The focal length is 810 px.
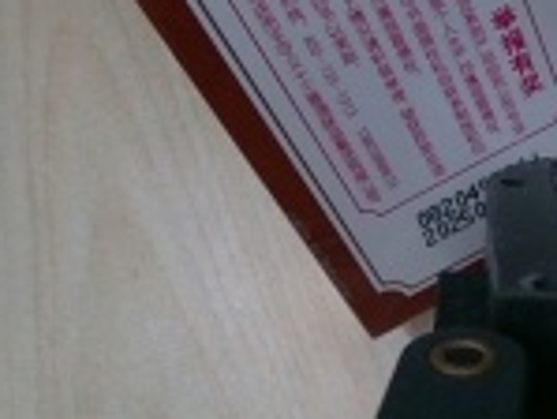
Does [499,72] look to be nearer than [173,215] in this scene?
Yes

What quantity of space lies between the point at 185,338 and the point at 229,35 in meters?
0.064

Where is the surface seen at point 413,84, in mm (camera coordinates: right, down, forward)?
(16, -15, 96)

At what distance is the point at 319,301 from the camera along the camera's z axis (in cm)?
13.3

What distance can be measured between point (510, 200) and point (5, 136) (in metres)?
0.115

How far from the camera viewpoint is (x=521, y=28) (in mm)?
93

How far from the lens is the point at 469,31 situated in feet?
0.306

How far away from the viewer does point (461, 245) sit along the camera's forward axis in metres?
0.093

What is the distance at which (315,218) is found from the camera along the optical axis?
0.342 ft

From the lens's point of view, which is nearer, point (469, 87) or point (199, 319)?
point (469, 87)

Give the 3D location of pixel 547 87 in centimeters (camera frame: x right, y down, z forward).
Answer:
(3.2, -1.5, 9.3)

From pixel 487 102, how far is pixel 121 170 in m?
0.081

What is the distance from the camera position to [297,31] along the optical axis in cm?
9.2

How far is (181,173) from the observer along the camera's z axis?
5.98 inches

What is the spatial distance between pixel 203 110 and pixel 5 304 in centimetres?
4.8

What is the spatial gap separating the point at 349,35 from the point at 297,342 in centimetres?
5.7

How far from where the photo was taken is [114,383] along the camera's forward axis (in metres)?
0.143

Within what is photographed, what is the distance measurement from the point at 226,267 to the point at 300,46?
0.189 feet

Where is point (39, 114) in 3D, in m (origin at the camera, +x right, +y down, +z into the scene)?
(-0.044, -0.019, 0.169)

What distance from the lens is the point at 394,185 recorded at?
0.103m

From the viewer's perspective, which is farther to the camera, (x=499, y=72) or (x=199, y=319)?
(x=199, y=319)
